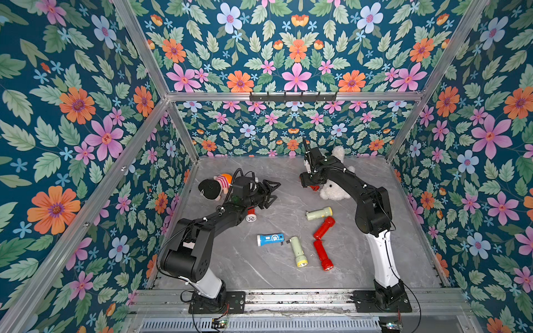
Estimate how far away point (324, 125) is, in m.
1.097
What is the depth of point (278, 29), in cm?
74.9
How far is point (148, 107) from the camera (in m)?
0.851
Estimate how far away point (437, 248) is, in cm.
90.3
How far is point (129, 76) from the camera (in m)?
0.748
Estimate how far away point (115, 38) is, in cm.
68.6
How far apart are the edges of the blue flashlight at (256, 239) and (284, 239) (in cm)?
12.0
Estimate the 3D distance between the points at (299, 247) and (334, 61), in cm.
79.2
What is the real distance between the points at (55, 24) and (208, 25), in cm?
41.3
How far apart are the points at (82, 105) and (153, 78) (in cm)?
35.9
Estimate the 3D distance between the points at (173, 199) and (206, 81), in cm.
60.4
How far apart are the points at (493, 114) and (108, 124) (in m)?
1.252
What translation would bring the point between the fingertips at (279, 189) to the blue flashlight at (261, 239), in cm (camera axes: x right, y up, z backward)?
-7.6, -20.9, 2.7
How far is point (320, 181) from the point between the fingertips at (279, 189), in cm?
19.5
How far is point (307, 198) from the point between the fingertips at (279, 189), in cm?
21.4
